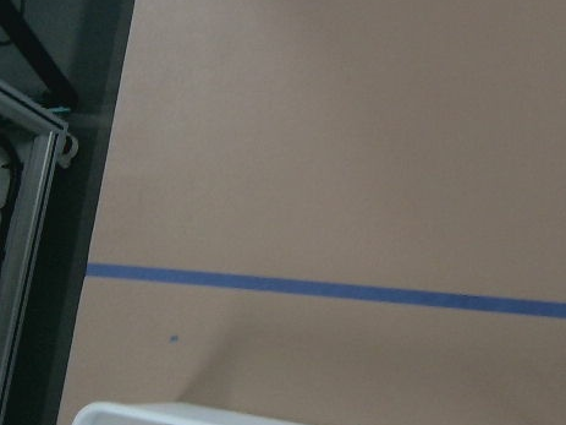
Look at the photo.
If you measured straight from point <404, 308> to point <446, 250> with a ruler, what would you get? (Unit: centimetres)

~4.9 cm

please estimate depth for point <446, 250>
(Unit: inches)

~15.2 in

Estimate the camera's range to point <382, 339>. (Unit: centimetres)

~38.3 cm

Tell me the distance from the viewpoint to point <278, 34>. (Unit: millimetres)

~450 mm

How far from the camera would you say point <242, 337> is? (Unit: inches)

~15.9 in

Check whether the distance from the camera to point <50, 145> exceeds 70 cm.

yep

